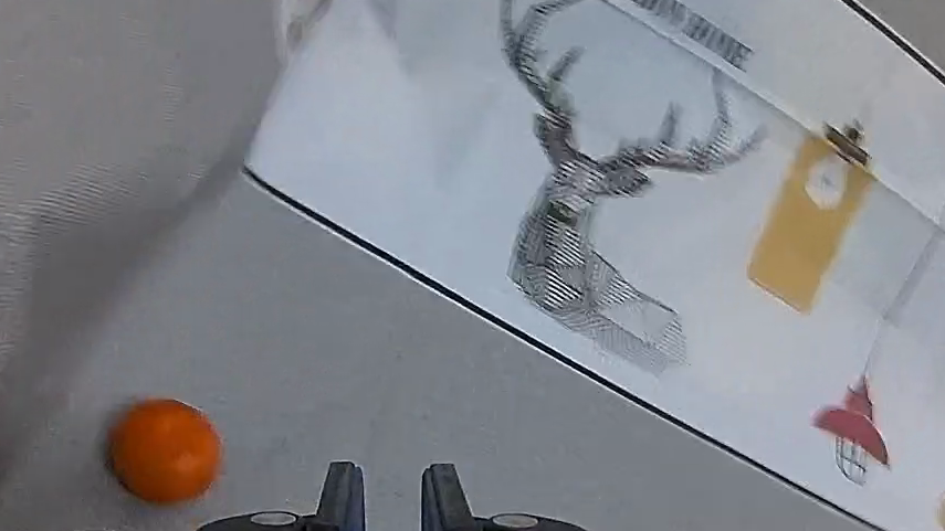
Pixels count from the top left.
Question: Estimate the width of the small orange at (163, 448): is it below 0.9 inches?
Answer: No

Question: left or right: which way should the small orange at (163, 448) move to be centred horizontally in the shot?
Answer: Right

